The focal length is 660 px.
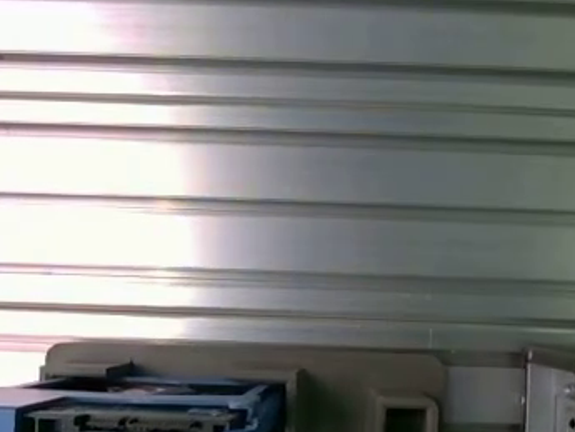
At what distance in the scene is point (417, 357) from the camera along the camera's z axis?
350 mm

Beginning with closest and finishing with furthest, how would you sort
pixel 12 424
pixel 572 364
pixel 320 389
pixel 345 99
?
pixel 12 424 < pixel 572 364 < pixel 320 389 < pixel 345 99

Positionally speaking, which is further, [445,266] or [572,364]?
[445,266]

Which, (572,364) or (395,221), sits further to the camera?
(395,221)

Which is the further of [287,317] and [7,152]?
[7,152]

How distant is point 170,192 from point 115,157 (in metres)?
0.04

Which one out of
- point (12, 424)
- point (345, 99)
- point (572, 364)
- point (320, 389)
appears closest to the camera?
point (12, 424)

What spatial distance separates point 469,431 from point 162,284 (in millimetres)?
189

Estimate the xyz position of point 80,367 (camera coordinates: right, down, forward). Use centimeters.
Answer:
(-10.6, 7.9, 34.2)

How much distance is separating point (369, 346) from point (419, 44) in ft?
0.57

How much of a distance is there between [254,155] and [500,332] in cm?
16.9

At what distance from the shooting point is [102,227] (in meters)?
0.38

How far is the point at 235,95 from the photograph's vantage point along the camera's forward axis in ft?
1.26

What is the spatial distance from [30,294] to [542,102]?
0.31 metres

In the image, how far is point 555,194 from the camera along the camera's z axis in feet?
1.19

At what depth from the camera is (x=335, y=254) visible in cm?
36.7

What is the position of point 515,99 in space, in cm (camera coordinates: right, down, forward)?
(12.9, -6.6, 37.3)

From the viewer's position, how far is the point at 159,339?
0.37 m

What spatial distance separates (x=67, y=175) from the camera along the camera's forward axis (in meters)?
0.39

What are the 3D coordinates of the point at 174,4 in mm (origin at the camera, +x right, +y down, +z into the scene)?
(-63, -119, 396)

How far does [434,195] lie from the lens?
36.8cm

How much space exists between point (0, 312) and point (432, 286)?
24.1cm

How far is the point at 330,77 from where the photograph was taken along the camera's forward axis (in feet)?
1.25
